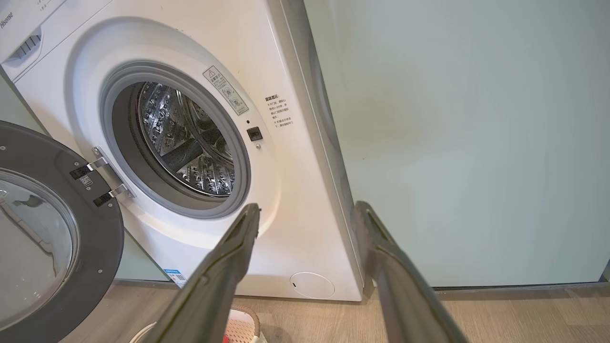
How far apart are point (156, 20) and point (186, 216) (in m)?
0.416

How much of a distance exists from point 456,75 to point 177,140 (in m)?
0.702

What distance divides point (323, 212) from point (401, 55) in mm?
277

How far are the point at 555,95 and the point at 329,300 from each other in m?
0.611

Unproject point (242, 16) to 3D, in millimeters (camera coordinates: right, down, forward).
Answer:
(-77, -194, 290)

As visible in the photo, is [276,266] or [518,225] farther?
[276,266]

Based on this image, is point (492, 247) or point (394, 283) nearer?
point (394, 283)

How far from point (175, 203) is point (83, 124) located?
25.6cm

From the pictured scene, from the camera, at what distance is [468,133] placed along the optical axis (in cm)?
31.3

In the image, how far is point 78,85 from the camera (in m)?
0.435

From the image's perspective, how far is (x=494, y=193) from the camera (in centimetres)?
35.0

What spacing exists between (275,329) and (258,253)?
0.223 meters

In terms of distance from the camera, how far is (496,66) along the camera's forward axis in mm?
267

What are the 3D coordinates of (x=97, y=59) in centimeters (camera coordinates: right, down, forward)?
(-35.7, -19.4, 39.0)

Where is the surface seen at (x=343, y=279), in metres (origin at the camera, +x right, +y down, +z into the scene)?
(0.090, 0.246, 0.529)

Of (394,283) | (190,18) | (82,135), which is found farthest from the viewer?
(82,135)

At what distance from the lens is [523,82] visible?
0.269 m

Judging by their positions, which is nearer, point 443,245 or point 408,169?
point 408,169

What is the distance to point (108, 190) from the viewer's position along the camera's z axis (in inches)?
20.94

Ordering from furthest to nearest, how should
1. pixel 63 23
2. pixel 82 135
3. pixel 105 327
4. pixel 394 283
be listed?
pixel 105 327 → pixel 82 135 → pixel 63 23 → pixel 394 283

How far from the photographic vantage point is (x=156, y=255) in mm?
674

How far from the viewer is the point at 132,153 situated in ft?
1.738

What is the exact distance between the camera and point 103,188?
0.522 meters
